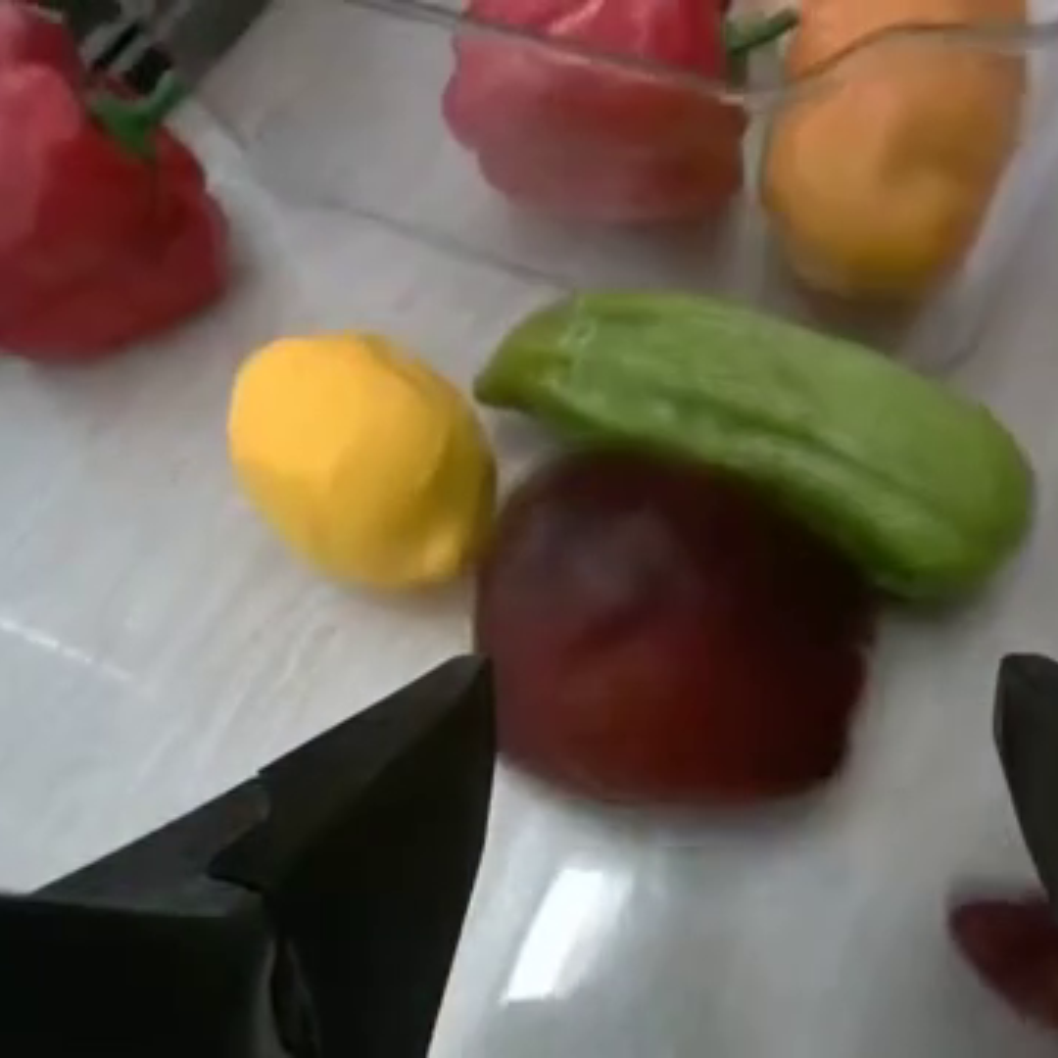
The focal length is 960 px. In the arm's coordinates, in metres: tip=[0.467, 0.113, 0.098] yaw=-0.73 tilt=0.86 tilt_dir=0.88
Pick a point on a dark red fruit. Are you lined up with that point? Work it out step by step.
Dark red fruit: pixel (671, 624)
Going straight down, the gripper lands at: (736, 863)
Error right in the image ≈ -0.010 m
Error up in the image ≈ 0.026 m
Image right, in the arm's axes = (cos(yaw), sin(yaw)) = (cos(-0.73), sin(-0.73)) = (0.745, -0.667)
Image up, in the arm's axes = (-sin(yaw), cos(yaw)) = (0.667, 0.745)
Move = error right × image right + error up × image up = -0.010 × (0.745, -0.667) + 0.026 × (0.667, 0.745) = (0.010, 0.026) m
Target = tip + move = (0.467, 0.113) + (0.010, 0.026) = (0.477, 0.139) m
Distance to move = √(0.010² + 0.026²) = 0.028 m
Lined up (within 0.02 m)? 0.028 ≥ 0.02, so no
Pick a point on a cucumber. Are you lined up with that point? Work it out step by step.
Cucumber: pixel (783, 427)
Going straight down, the gripper lands at: (736, 863)
Error right in the image ≈ 0.013 m
Error up in the image ≈ 0.077 m
Image right, in the arm's axes = (cos(yaw), sin(yaw)) = (cos(-0.73), sin(-0.73)) = (0.745, -0.667)
Image up, in the arm's axes = (-sin(yaw), cos(yaw)) = (0.667, 0.745)
Move = error right × image right + error up × image up = 0.013 × (0.745, -0.667) + 0.077 × (0.667, 0.745) = (0.061, 0.049) m
Target = tip + move = (0.467, 0.113) + (0.061, 0.049) = (0.528, 0.162) m
Distance to move = √(0.061² + 0.049²) = 0.078 m
Lined up (within 0.02 m)? 0.078 ≥ 0.02, so no
